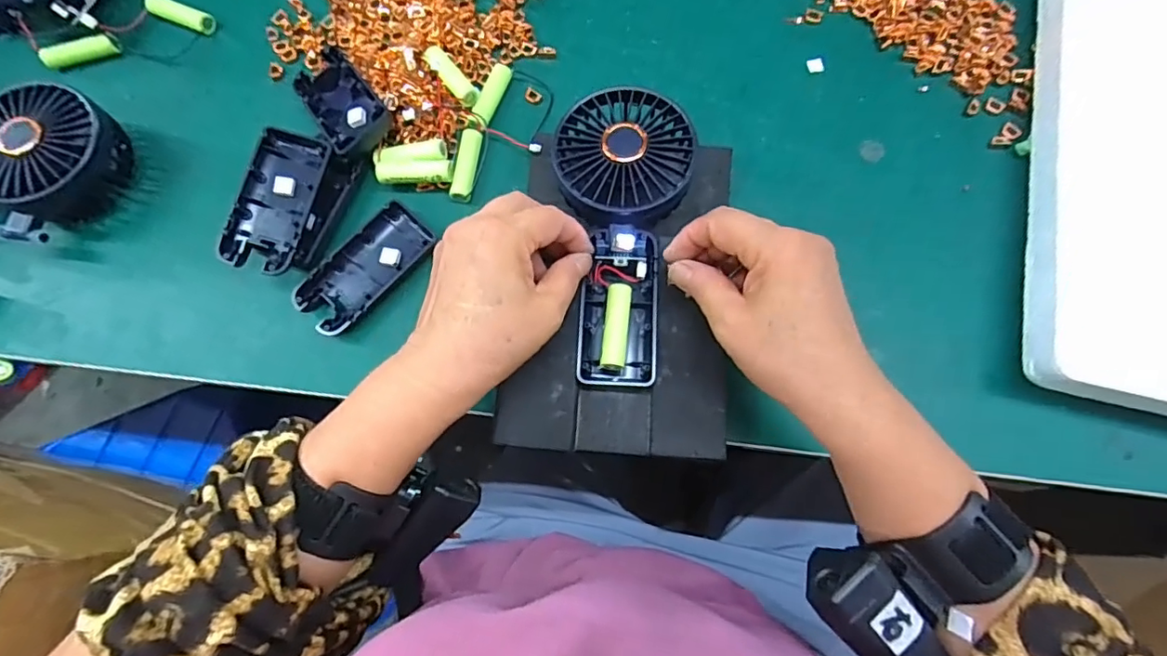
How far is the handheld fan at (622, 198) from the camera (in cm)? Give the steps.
Edges: (637, 88), (583, 384)
Actual size: about 18.2 cm
Size in pixels = sqrt((637 - 583)^2 + (384 - 88)^2) = 301 px
Focal length: about 540 px
Distance = focal length * actual size / size in pixels = 540 * 18.2 / 301 = 32.7 cm
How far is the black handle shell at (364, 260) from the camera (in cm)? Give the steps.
Edges: (316, 330), (425, 226)
Actual size: about 10.0 cm
Size in pixels = sqrt((425 - 316)^2 + (330 - 226)^2) = 151 px
Distance = focal length * actual size / size in pixels = 540 * 10.0 / 151 = 35.8 cm
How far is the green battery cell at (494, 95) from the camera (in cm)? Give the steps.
Edges: (506, 65), (478, 121)
Actual size: about 4.5 cm
Size in pixels = sqrt((506 - 478)^2 + (121 - 65)^2) = 63 px
Distance = focal length * actual size / size in pixels = 540 * 4.5 / 63 = 38.6 cm
